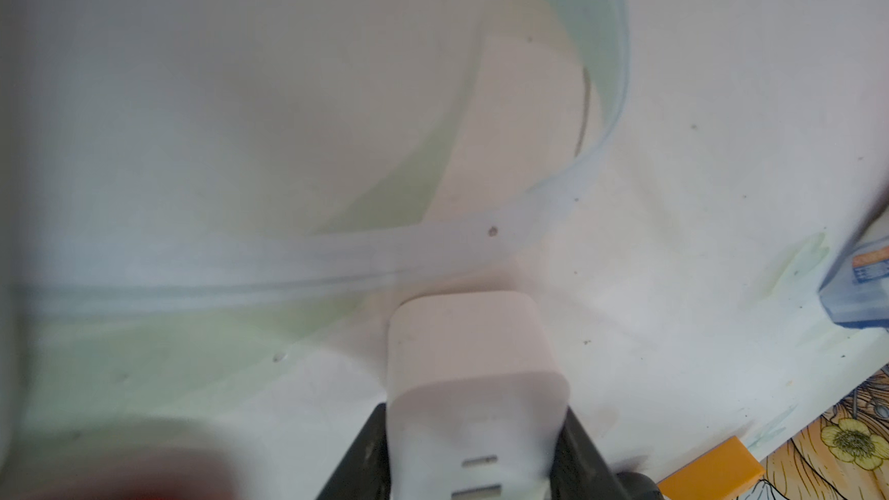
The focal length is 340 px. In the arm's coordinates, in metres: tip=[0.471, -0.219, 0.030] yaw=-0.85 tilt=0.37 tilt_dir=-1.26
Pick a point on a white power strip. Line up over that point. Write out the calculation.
White power strip: at (466, 342)
Spot straight below the gripper: (473, 423)
Offset right in the picture ≈ -0.002 m
Offset up in the picture ≈ 0.034 m
Picture right, in the arm's axes = (cos(yaw), sin(yaw)) = (cos(-0.85), sin(-0.85)) = (0.660, -0.751)
Picture up, in the arm's axes = (-sin(yaw), cos(yaw)) = (0.751, 0.660)
Move = offset right * picture right + offset up * picture up = -0.002 * (0.660, -0.751) + 0.034 * (0.751, 0.660) = (0.024, 0.024) m
Target = tip + move = (0.471, -0.219) + (0.024, 0.024) = (0.495, -0.195) m
Distance to move = sqrt(0.024^2 + 0.024^2) = 0.034 m
Lined up already (within 0.02 m)? 0.034 >= 0.02, so no
